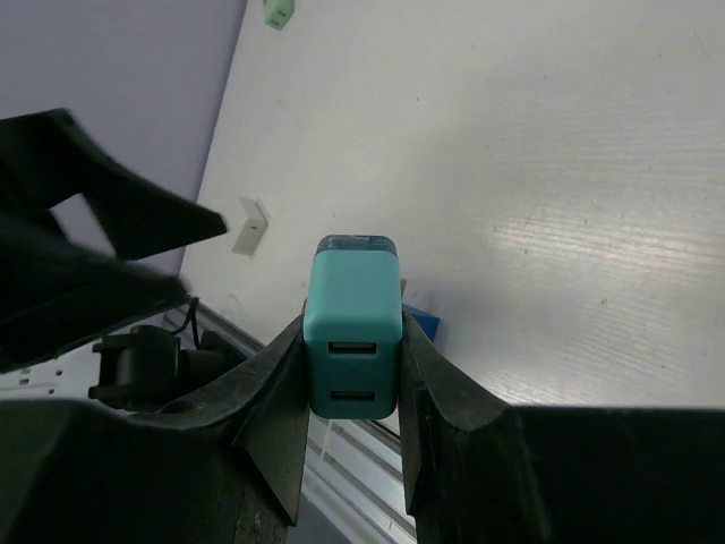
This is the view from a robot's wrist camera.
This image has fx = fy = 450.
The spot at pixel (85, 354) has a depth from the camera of 17.6 in.
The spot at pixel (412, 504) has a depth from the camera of 1.2 in.
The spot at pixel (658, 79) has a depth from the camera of 10.1 in.
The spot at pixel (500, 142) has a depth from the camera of 13.0 in.
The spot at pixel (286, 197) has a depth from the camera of 21.7 in.
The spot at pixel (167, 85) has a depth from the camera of 28.7 in.
